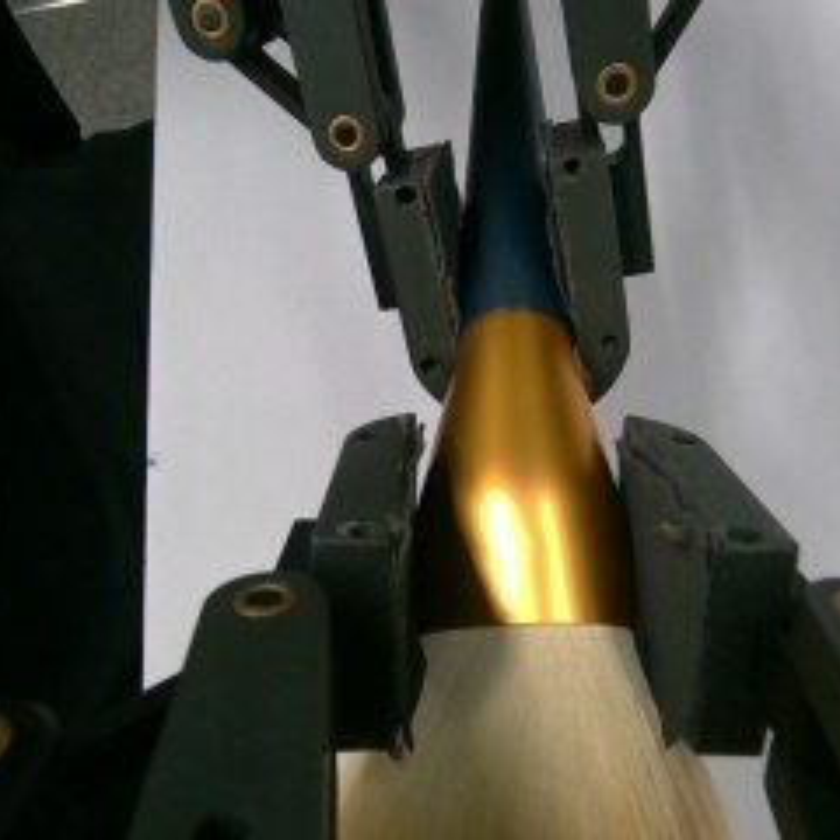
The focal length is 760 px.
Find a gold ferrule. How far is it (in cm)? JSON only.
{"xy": [519, 526], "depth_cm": 7.9}
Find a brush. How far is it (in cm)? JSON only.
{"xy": [540, 761], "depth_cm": 6.8}
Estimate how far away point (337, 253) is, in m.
0.207
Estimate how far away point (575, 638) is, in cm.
7.5
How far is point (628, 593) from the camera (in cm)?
8.1
